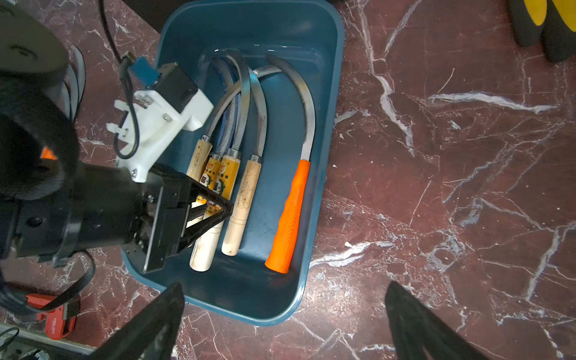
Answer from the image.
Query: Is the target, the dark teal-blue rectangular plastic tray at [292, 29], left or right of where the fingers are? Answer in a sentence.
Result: Compared with the jaws, the dark teal-blue rectangular plastic tray at [292, 29] is off to the right.
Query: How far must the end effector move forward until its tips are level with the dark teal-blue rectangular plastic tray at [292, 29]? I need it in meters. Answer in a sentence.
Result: Depth-wise, along the approach, the dark teal-blue rectangular plastic tray at [292, 29] lies in front of the fingers by 0.267 m.
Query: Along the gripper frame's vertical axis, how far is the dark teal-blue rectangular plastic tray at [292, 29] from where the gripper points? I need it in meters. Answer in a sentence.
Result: The up/down offset of the dark teal-blue rectangular plastic tray at [292, 29] from the tool axis, in gripper coordinates, is 0.133 m up.
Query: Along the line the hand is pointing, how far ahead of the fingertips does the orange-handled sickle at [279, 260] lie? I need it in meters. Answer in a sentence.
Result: In the gripper's forward direction, the gap from the tips to the orange-handled sickle at [279, 260] measures 0.133 m.
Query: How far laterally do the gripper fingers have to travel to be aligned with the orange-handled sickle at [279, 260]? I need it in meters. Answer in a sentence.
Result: The lateral move that lines the hand up with the orange-handled sickle at [279, 260] is 0.007 m to the left.
